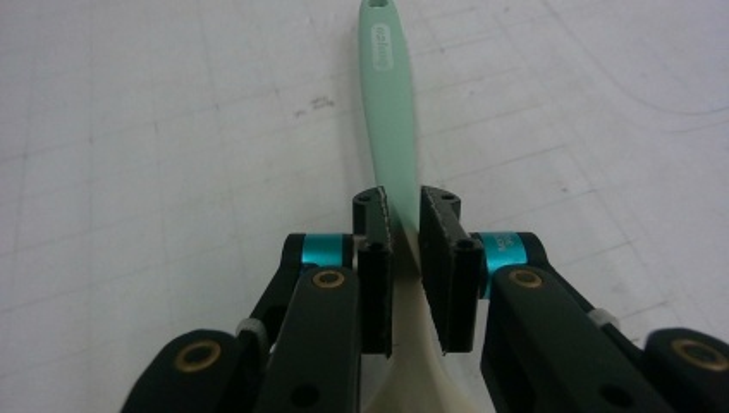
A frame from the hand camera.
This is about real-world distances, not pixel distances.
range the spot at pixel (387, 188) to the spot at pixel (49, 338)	106 mm
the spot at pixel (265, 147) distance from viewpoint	133 mm
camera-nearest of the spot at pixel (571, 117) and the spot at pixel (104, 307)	the spot at pixel (104, 307)
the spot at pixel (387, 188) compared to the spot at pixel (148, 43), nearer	the spot at pixel (387, 188)
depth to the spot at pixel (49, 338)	106 mm
